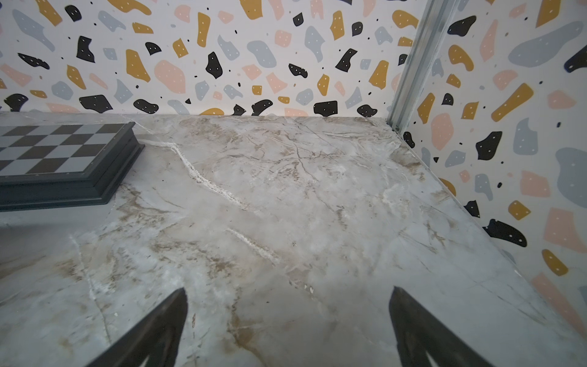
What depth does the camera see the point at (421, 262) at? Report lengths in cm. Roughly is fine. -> 21
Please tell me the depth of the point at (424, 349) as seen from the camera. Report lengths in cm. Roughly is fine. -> 7
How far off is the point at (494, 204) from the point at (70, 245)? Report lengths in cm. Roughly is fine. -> 52
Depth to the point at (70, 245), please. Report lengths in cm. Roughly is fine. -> 20
